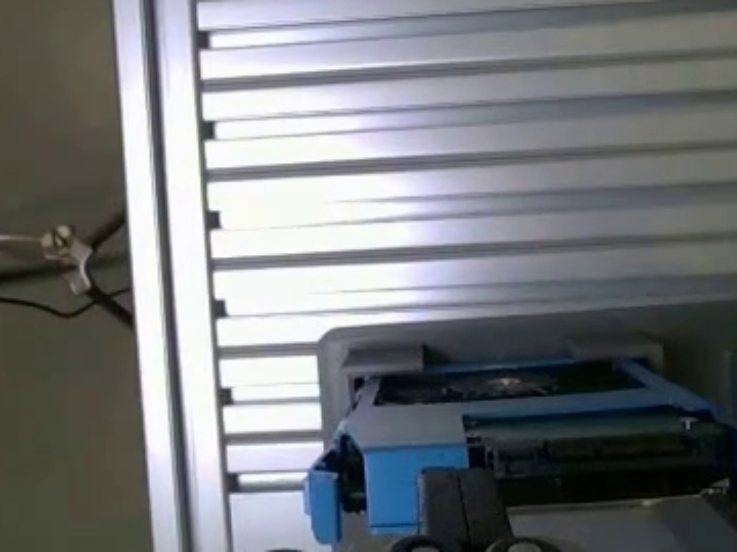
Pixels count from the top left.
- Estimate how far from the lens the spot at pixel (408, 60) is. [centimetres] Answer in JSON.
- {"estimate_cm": 35.5}
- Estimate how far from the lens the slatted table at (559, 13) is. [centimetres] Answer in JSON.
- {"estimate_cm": 34.8}
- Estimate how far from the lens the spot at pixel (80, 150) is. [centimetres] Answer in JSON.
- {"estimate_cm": 120.9}
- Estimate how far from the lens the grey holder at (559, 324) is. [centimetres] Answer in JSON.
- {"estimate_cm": 34.7}
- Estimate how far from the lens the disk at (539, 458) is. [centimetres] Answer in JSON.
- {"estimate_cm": 20.3}
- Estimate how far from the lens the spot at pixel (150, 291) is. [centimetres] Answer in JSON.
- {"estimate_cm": 36.9}
